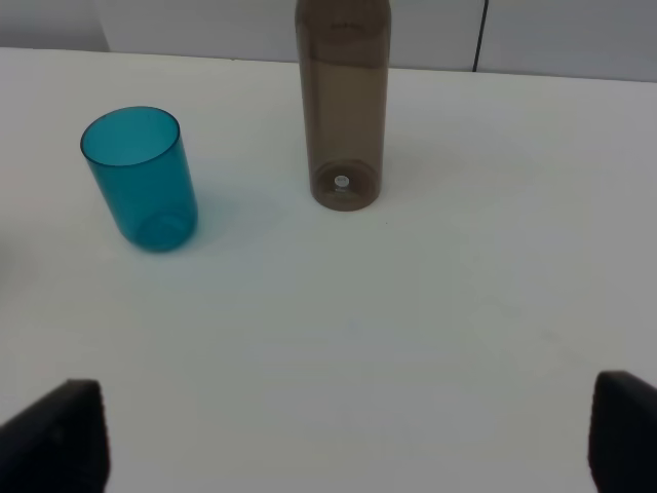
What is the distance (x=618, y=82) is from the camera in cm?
69.4

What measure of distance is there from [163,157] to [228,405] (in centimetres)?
18.2

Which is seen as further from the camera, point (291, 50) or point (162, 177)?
point (291, 50)

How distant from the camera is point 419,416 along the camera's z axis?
0.42 metres

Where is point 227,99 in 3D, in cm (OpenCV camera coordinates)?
(-10.8, -15.5, 65.4)

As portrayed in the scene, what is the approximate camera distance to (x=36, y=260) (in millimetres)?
505

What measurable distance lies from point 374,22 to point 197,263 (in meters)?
0.23

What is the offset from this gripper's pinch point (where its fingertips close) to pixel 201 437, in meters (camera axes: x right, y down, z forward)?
(-0.086, 0.093, 0.287)

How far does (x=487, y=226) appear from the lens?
54.1cm

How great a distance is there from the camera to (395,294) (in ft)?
1.61

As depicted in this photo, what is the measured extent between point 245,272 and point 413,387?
0.16m

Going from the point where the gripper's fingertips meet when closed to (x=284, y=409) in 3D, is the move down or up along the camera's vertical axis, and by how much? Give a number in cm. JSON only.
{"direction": "down", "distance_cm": 7.9}

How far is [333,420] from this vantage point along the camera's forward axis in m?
0.42

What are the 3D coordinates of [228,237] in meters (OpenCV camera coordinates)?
(-0.086, -0.008, 0.526)

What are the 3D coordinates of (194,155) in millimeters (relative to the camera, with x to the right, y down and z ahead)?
(-129, -87, 594)

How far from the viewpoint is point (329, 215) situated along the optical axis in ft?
1.78

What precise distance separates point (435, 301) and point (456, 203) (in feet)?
0.37

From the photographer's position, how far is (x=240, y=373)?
44.0cm

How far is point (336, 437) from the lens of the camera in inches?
16.17

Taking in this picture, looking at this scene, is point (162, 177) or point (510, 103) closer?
point (162, 177)

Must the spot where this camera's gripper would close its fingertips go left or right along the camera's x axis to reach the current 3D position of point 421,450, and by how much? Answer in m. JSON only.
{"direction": "right", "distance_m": 0.056}

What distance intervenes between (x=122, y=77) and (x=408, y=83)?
1.008 ft

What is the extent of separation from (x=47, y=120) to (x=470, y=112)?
16.70 inches

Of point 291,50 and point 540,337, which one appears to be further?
point 291,50

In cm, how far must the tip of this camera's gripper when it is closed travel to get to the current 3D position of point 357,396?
31.8
